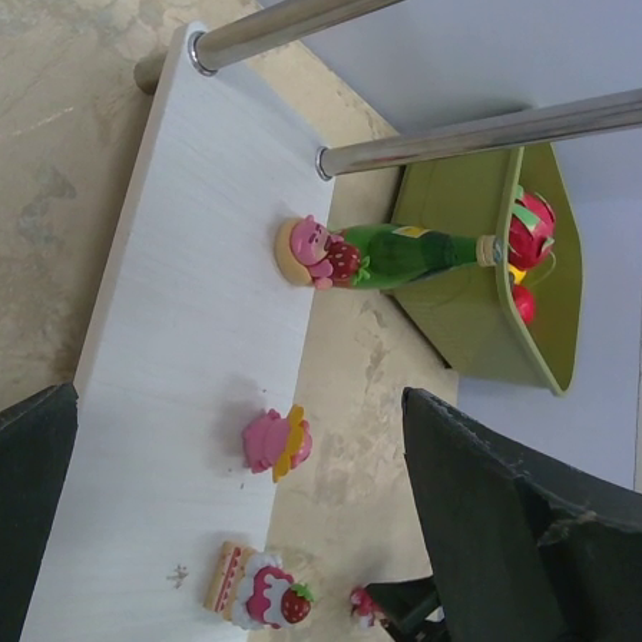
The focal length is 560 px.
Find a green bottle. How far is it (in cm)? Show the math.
Location: (399, 255)
Edge pixels: (419, 228), (419, 280)
Size in pixels = 280 - 228 = 52 px
Actual size ≈ 5.0 cm
Depth = focal length · actual size / size in pixels = 560 · 5.0 / 52 = 53.8 cm
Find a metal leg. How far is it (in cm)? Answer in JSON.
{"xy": [310, 12], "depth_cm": 33.2}
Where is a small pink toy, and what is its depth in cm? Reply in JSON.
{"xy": [278, 442], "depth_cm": 39.9}
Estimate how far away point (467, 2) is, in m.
0.513
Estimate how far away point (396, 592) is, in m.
0.627
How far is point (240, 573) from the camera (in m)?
0.394
